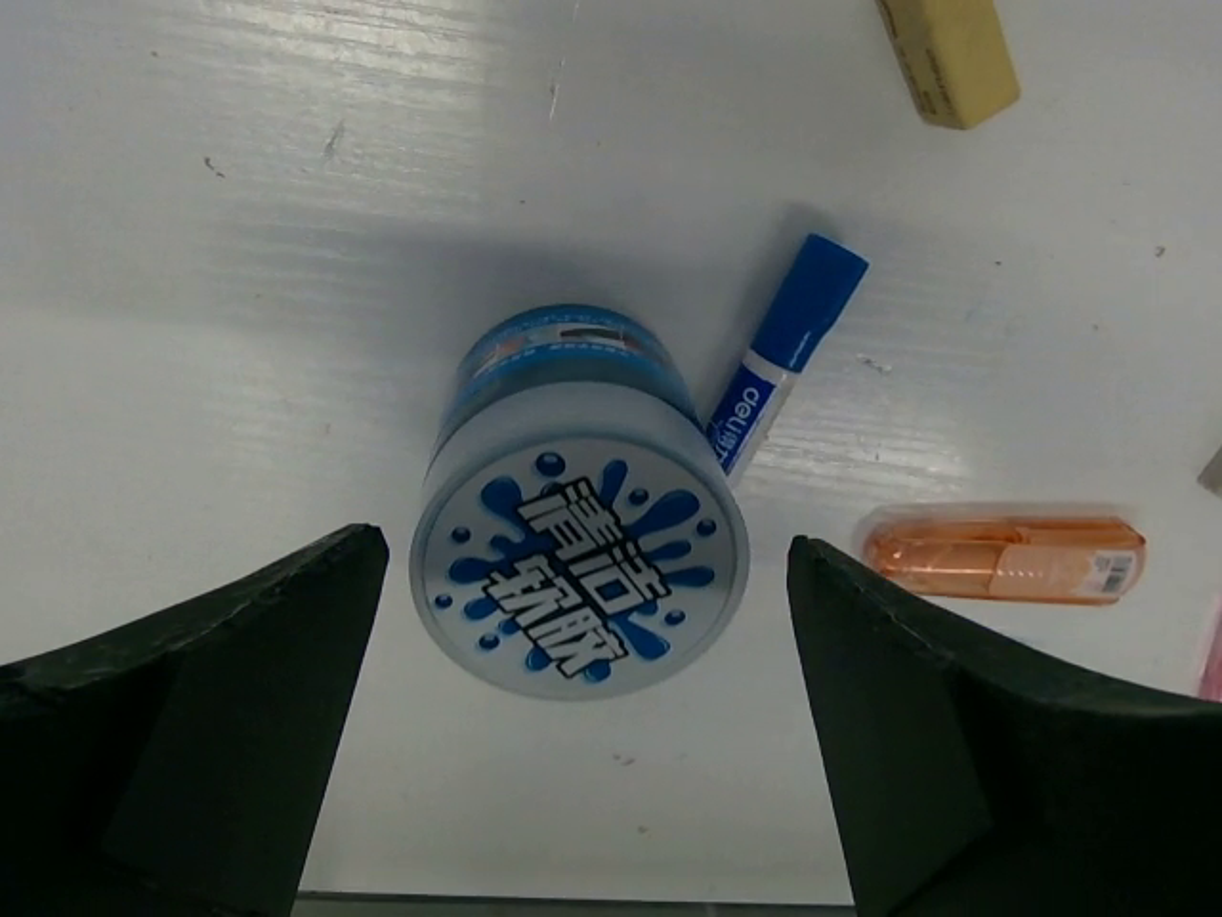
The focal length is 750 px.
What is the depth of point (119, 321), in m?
0.179
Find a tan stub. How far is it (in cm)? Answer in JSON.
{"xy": [946, 58], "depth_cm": 14.8}
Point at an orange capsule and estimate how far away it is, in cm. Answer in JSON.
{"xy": [1003, 558], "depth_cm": 22.1}
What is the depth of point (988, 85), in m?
0.150
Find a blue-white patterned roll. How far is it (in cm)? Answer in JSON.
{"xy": [554, 383], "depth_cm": 14.2}
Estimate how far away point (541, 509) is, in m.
0.132
